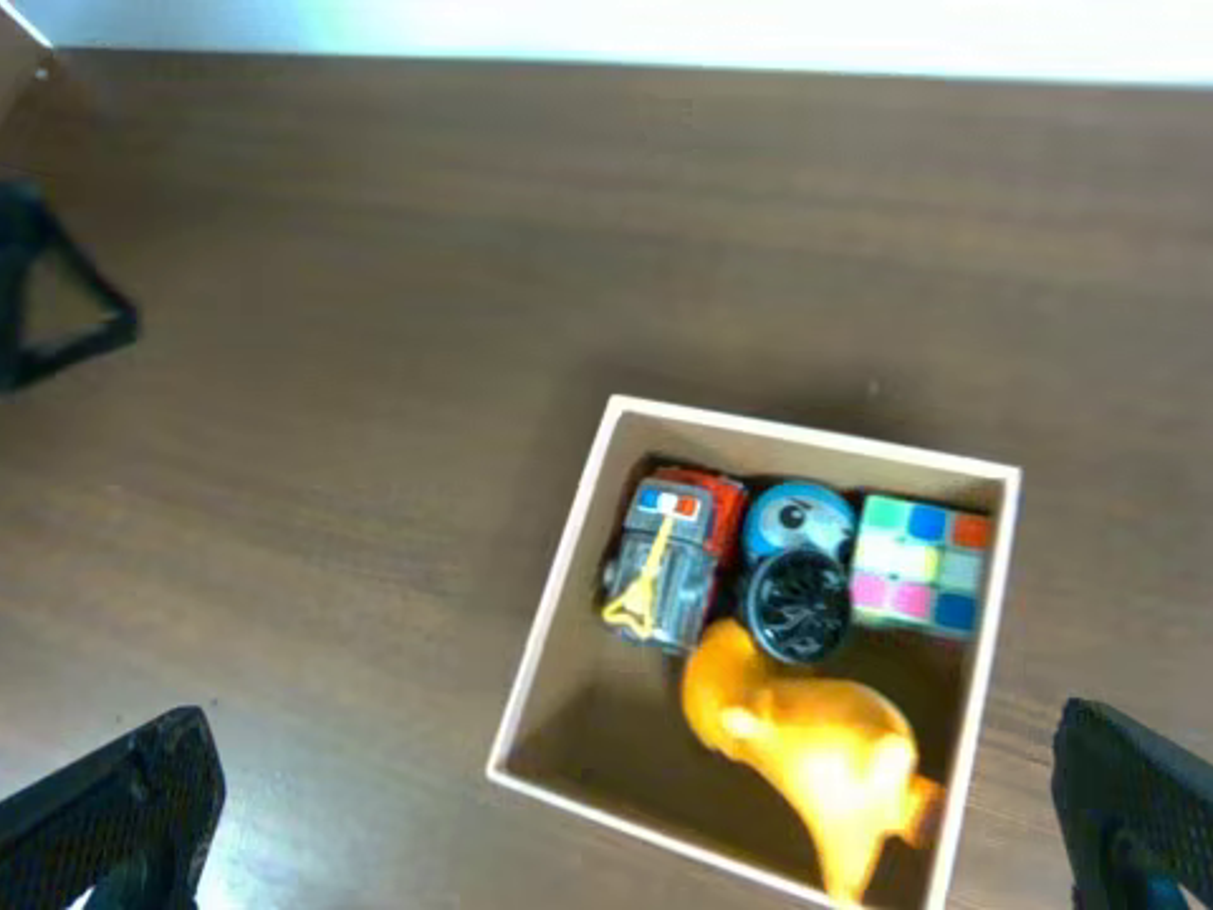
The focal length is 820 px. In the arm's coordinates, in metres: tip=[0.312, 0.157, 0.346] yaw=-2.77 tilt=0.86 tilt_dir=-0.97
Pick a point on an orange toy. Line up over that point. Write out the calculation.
Orange toy: pixel (809, 729)
Where the gripper would land: (781, 784)
Gap right in the picture: about 0.013 m
Gap up in the picture: about 0.021 m
Picture right, in the arm's axes = (cos(yaw), sin(yaw)) = (cos(-2.77), sin(-2.77)) = (-0.932, -0.363)
Picture up, in the arm's axes = (-sin(yaw), cos(yaw)) = (0.363, -0.932)
Move = gap right * picture right + gap up * picture up = 0.013 * (-0.932, -0.363) + 0.021 * (0.363, -0.932) = (-0.004, -0.024) m
New position = tip + move = (0.312, 0.157) + (-0.004, -0.024) = (0.308, 0.133) m
Distance to move = sqrt((-0.004)^2 + (-0.024)^2) = 0.024 m
Already lined up (within 0.02 m)? 0.024 >= 0.02, so no
